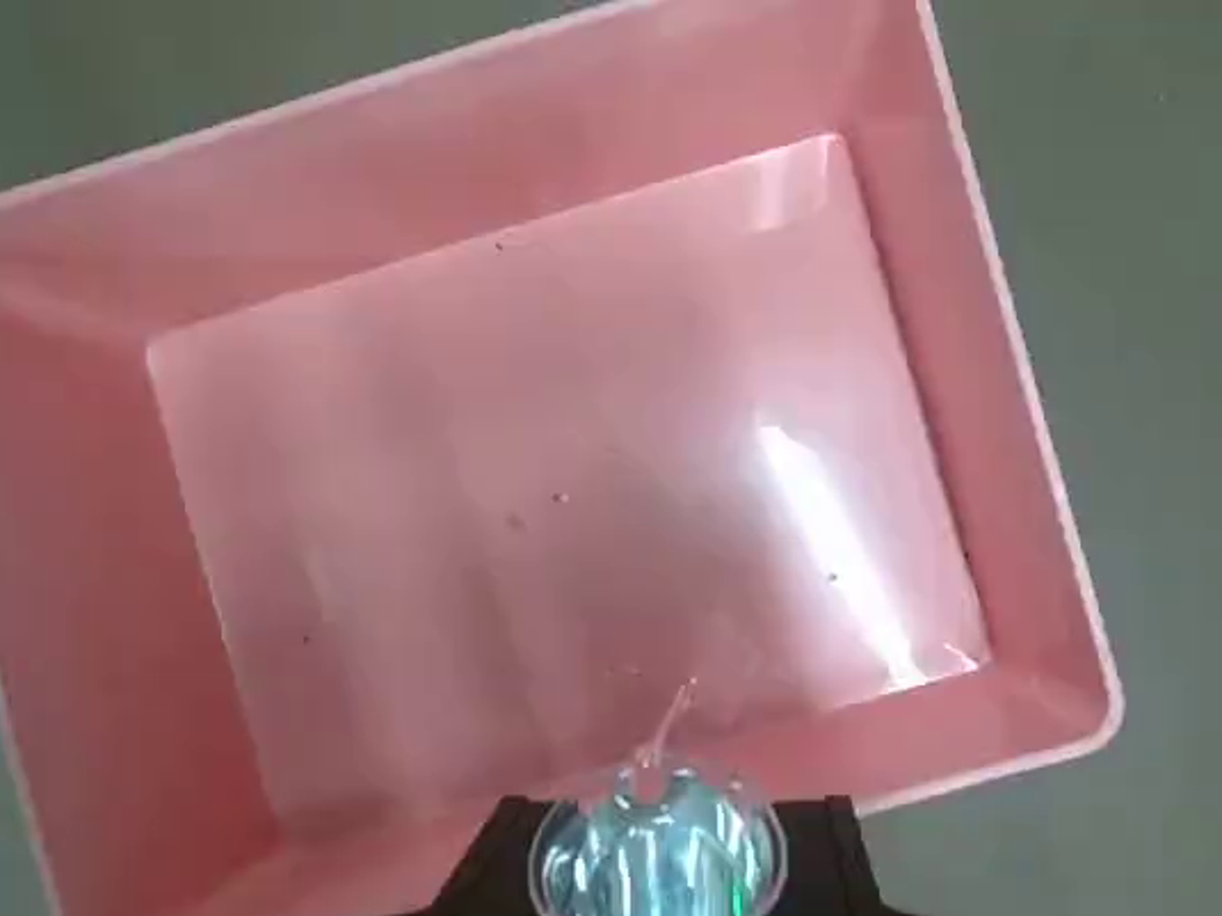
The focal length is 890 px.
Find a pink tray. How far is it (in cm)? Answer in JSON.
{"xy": [462, 400], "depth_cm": 35.3}
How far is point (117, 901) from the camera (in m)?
0.278
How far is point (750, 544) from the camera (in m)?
0.350
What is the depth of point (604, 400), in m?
0.351
